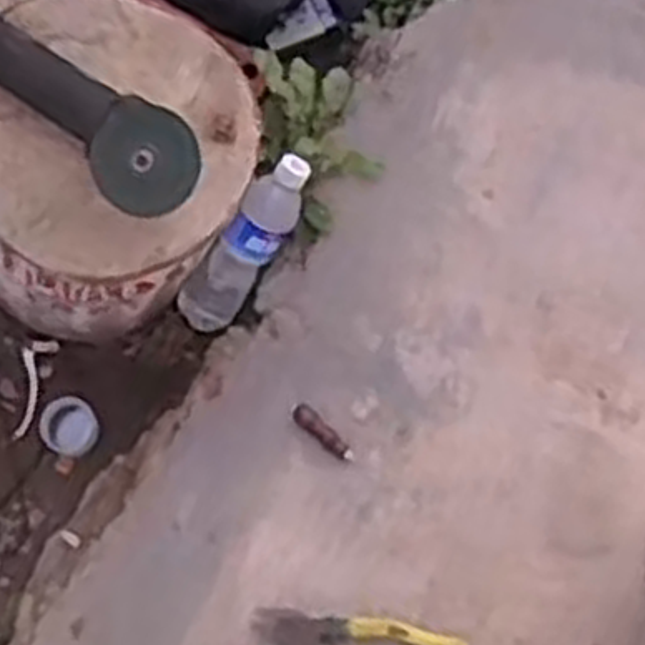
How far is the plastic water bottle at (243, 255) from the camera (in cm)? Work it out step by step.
Edges: (304, 159), (191, 329)
True size ≈ 21.2 cm
Size in pixels = √((304 − 191)² + (329 − 159)²) = 204 px
Focal length ≈ 1270 px
Depth = focal length × true size ÷ size in pixels = 1270 × 21.2 ÷ 204 = 132.0 cm
